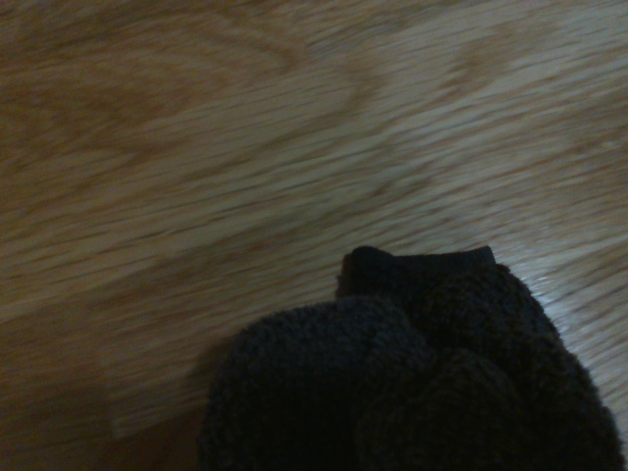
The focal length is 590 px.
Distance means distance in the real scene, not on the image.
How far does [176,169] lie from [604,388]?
165mm

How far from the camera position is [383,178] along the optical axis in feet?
0.706

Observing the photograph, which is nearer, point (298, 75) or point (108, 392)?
point (108, 392)

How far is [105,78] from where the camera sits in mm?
227

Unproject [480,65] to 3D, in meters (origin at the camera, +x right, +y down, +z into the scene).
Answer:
(0.062, -0.062, 0.224)

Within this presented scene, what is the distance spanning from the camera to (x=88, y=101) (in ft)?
0.740

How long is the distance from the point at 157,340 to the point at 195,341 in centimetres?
1.3

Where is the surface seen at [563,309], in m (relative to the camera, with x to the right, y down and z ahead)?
(0.084, 0.027, 0.203)

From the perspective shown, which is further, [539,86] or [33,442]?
[539,86]

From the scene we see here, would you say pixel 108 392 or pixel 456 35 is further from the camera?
pixel 456 35

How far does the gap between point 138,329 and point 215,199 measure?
52mm

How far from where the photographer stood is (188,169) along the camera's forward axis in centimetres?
21.8

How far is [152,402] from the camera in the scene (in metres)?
0.201

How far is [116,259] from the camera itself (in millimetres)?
212

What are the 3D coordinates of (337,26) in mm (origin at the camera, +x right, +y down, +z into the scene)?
(8, -78, 229)

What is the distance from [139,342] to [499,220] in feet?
0.434

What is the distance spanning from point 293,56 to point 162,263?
0.301 feet

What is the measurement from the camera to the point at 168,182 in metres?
0.218

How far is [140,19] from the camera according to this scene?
0.232 metres

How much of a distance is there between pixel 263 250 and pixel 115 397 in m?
0.070

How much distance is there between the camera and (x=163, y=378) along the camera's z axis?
20.2cm
